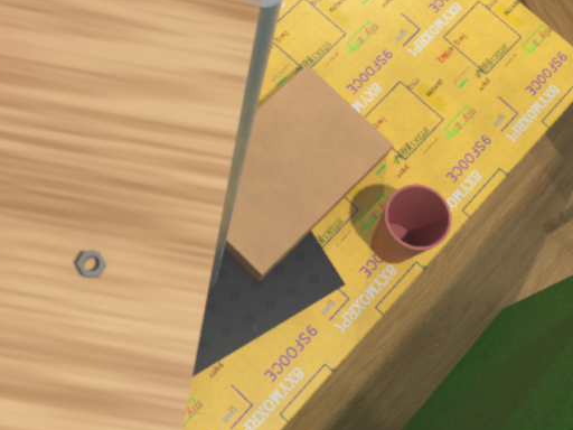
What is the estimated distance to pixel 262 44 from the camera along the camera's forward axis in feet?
1.369

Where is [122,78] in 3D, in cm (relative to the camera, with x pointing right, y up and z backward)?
(-7.0, 5.8, -36.4)

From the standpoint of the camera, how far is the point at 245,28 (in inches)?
14.90

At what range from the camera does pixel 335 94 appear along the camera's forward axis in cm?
103.2

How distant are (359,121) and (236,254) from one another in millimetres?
219

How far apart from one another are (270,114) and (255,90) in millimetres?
546

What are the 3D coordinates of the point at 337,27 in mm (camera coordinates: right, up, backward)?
(65, 241, -1100)

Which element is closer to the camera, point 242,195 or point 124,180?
point 124,180

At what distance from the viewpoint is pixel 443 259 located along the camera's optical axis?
1959mm

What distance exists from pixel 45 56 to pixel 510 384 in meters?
1.152

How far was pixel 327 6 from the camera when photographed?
110.7cm

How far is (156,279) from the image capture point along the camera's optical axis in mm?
342

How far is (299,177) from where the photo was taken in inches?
39.24

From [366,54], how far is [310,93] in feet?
0.377

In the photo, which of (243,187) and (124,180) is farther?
(243,187)

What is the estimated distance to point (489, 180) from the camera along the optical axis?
1067mm
